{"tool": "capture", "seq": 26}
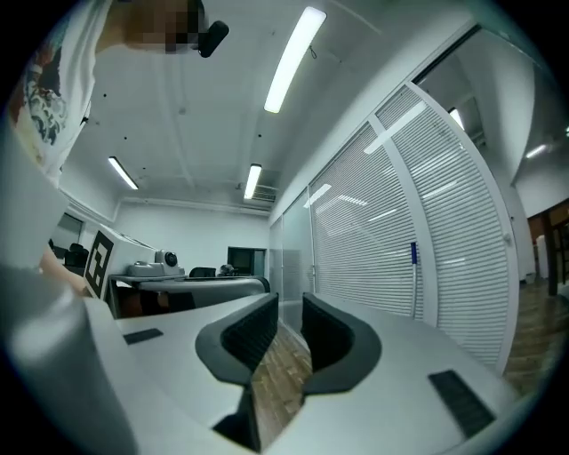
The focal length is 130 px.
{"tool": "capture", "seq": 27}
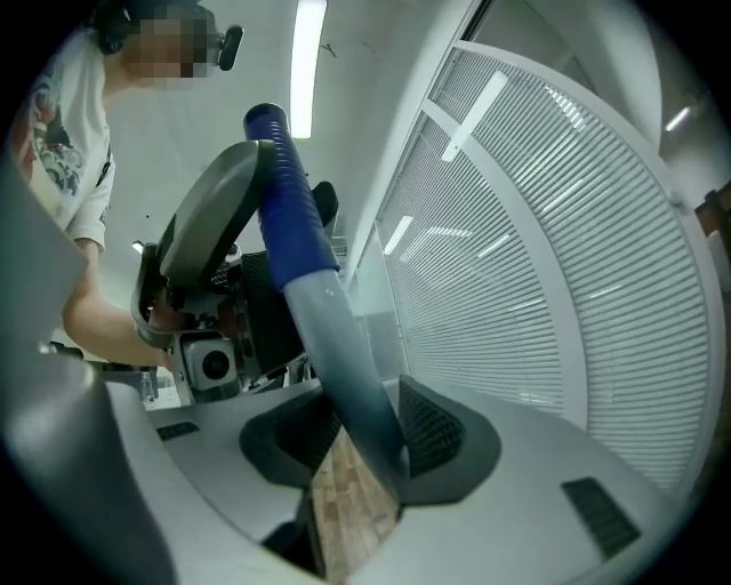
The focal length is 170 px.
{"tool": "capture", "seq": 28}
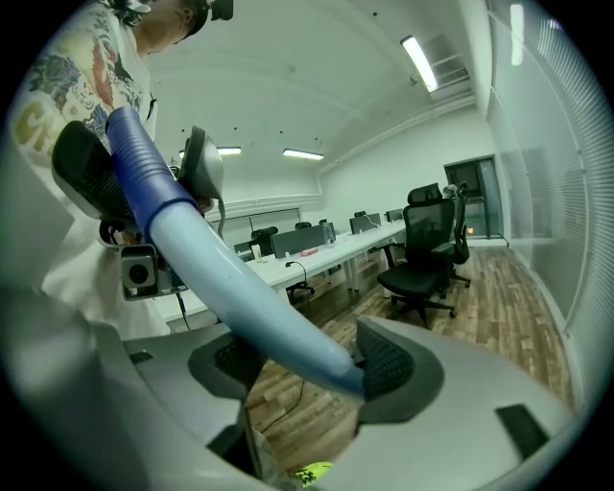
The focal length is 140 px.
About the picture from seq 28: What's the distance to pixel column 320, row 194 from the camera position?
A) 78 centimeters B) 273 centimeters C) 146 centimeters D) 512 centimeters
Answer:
D)
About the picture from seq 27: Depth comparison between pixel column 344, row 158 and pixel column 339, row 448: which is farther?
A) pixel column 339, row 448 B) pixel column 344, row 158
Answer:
B)
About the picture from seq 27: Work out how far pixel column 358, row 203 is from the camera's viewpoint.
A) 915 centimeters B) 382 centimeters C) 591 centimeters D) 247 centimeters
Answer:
D)
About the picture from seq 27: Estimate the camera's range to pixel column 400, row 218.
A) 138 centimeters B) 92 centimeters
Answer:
A)
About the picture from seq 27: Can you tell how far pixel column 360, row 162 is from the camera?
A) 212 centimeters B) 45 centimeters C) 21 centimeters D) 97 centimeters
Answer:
A)
